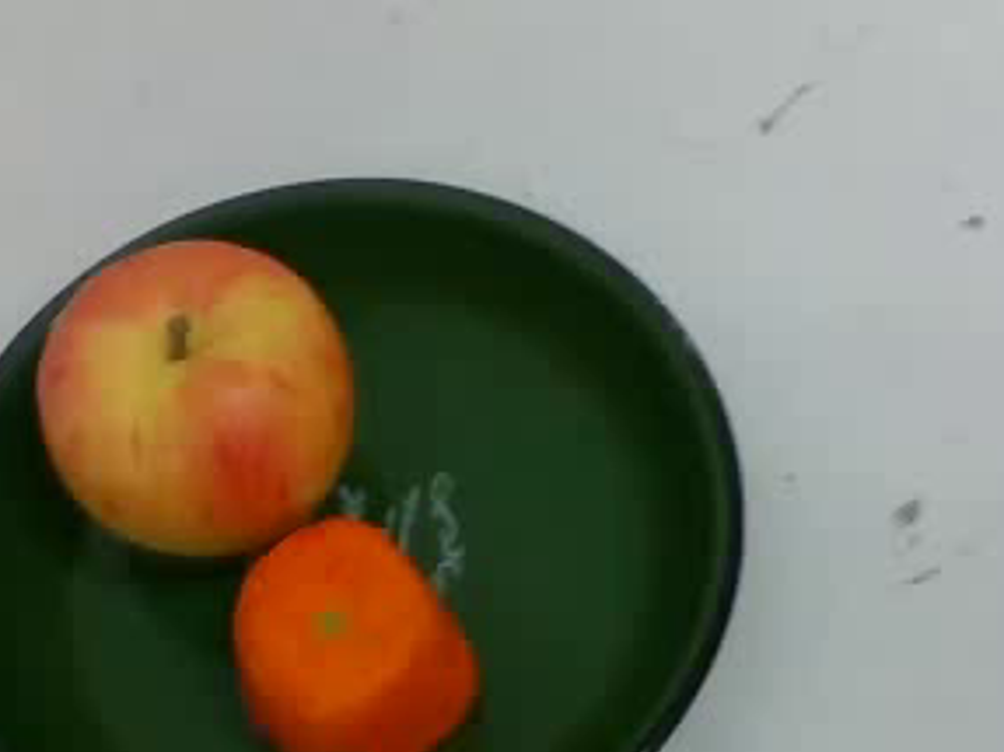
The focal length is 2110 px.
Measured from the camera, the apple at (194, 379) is 538 millimeters away.
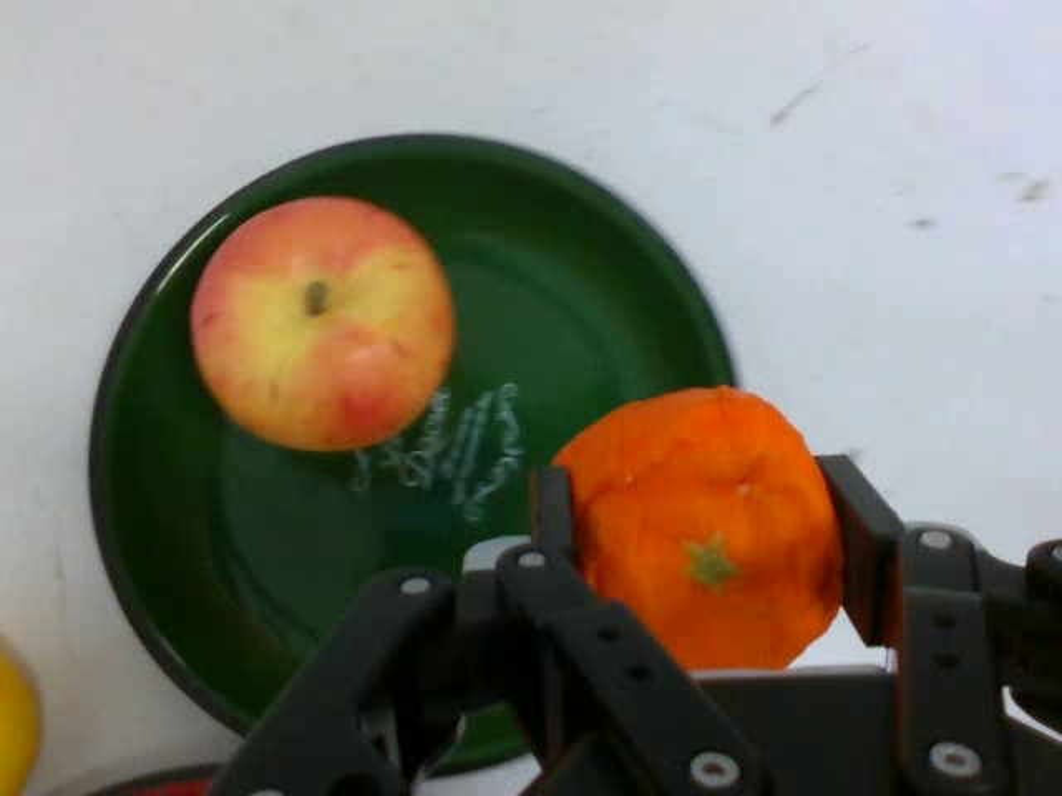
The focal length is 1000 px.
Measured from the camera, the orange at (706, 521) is 173 millimeters away.
